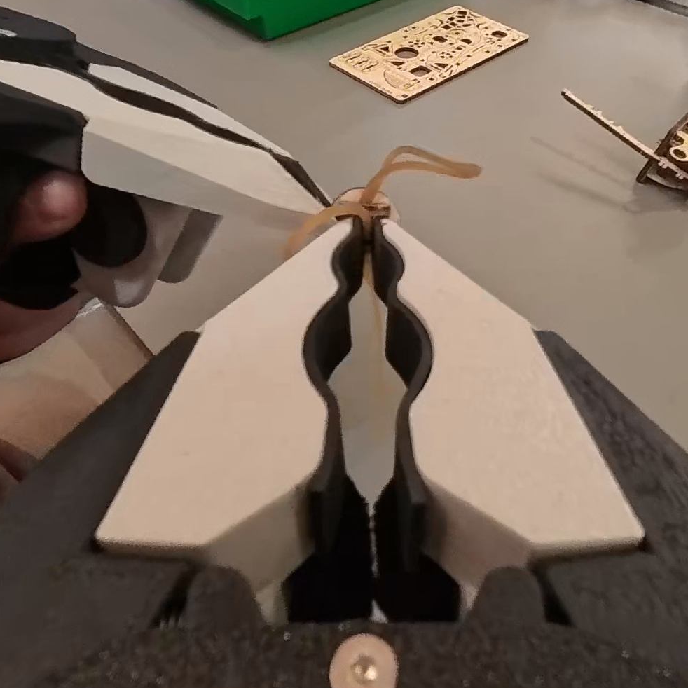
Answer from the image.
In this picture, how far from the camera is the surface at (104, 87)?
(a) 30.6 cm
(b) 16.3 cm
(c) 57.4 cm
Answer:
b
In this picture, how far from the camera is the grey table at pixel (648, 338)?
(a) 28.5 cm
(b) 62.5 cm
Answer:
a
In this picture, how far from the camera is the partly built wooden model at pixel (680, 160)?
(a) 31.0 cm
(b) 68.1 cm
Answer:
a
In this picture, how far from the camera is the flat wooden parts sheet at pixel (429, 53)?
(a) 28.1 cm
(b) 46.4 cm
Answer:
b
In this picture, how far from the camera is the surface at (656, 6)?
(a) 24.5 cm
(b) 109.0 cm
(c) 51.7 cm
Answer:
c
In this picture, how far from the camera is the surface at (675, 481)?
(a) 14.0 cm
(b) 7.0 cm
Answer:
b
